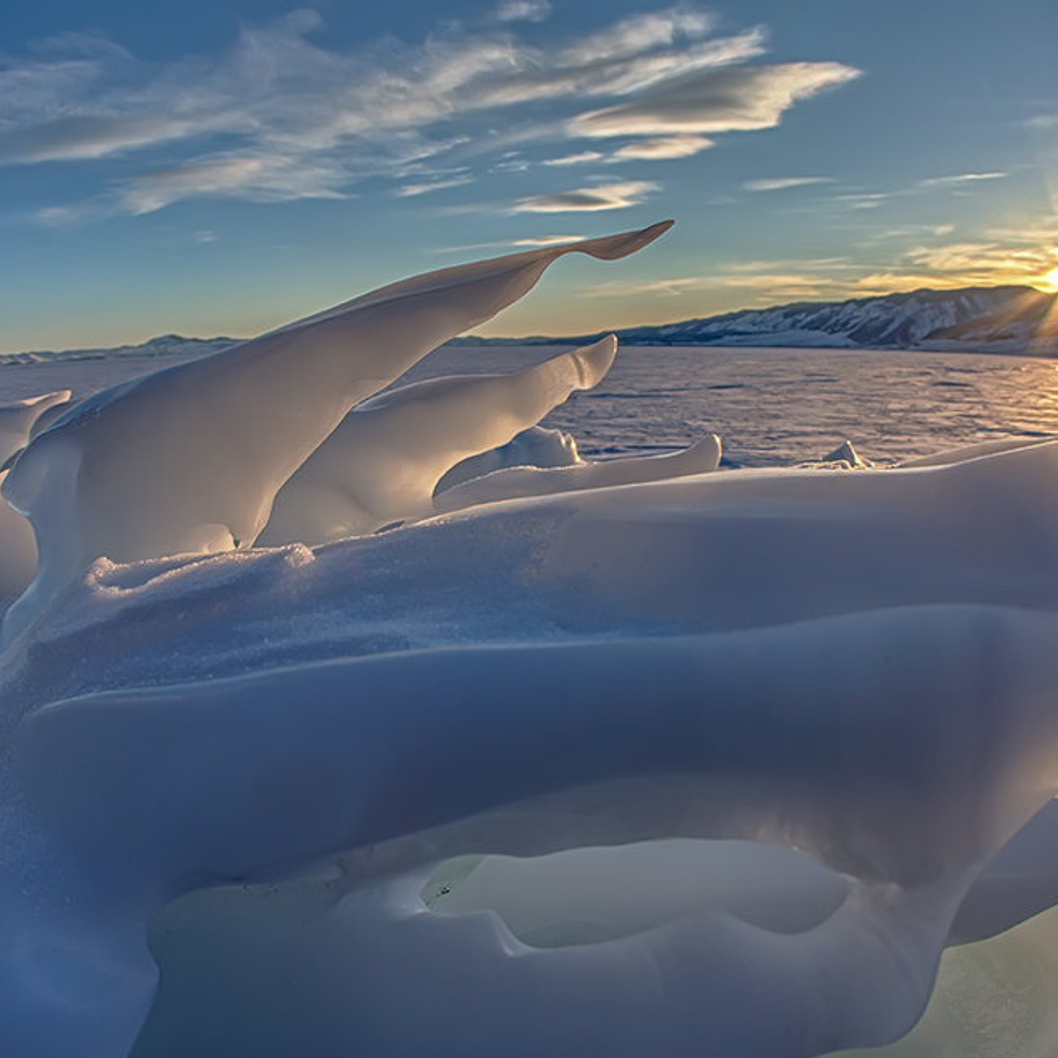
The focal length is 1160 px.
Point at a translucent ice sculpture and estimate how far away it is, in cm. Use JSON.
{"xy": [240, 418], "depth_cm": 121.2}
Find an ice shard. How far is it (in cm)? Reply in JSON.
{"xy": [418, 444], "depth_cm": 155.9}
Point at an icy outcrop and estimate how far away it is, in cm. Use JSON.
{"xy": [441, 799], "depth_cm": 80.3}
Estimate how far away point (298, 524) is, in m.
1.572
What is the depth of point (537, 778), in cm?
80.6
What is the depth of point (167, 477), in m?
1.219
